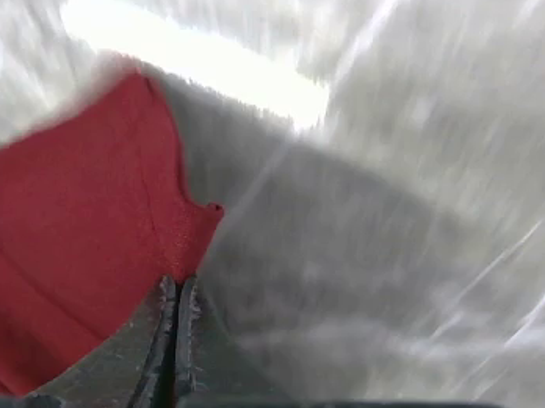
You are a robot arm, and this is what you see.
- Estimate depth: the spot at pixel (41, 299).
- 0.292 m
- What's the camera's distance to the spot at pixel (465, 333)?
- 0.252 m
- How much is the distance from the spot at pixel (135, 88) to the spot at pixel (251, 125)?
- 0.055 m
- Work out how far the spot at pixel (465, 333) is from the spot at pixel (19, 236).
- 0.207 m
- Estimate the distance from the camera to the spot at pixel (19, 236).
- 0.291 m
